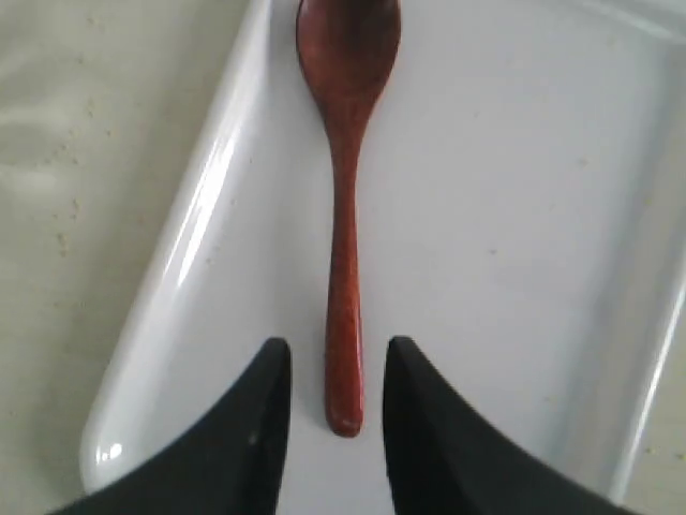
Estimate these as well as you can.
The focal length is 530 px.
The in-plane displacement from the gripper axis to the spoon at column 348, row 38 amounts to 0.5cm to the right and 7.2cm up.
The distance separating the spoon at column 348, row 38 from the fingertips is 14.4cm.
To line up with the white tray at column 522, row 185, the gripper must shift right.
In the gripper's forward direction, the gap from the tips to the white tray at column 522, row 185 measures 11.0cm.
